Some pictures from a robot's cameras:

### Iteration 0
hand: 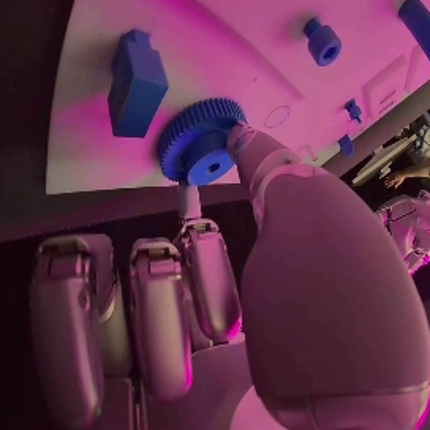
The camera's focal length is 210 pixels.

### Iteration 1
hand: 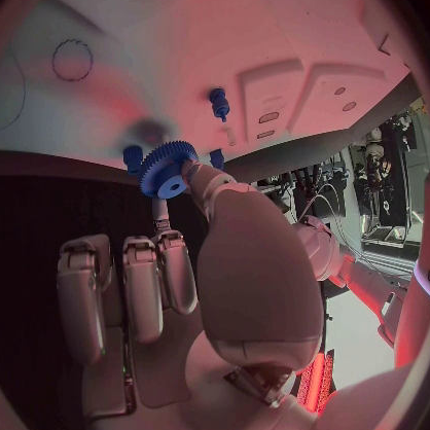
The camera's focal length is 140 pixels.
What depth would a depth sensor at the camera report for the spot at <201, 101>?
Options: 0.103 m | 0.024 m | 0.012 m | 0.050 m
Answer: 0.103 m
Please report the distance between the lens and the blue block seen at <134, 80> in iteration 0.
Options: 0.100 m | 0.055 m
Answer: 0.055 m
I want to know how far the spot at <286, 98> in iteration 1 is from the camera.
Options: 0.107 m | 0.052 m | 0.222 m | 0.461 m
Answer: 0.107 m
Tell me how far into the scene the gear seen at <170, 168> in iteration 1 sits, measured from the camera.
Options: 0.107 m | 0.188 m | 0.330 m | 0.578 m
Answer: 0.107 m
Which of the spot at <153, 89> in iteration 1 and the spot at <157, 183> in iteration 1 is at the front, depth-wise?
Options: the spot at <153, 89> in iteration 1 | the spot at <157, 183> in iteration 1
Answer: the spot at <153, 89> in iteration 1
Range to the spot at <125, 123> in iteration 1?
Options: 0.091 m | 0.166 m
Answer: 0.091 m
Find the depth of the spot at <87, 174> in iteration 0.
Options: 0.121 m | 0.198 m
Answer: 0.121 m
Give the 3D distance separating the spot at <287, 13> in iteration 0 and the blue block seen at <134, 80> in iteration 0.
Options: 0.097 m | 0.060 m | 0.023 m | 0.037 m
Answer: 0.060 m
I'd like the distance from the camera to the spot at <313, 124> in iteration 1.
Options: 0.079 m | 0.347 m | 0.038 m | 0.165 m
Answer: 0.165 m
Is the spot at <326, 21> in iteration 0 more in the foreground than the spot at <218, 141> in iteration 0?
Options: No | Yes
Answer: Yes
